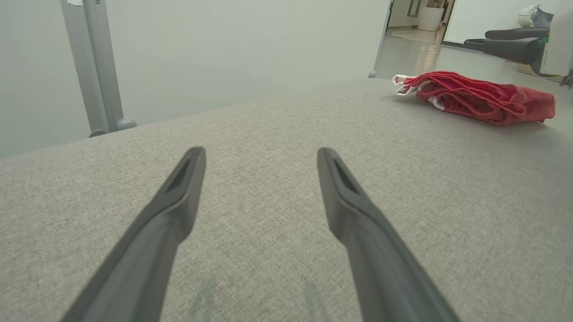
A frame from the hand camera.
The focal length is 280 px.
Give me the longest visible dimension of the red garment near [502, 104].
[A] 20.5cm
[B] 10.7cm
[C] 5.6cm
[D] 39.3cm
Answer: [A]
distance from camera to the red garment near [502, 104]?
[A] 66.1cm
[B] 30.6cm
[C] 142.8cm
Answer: [B]
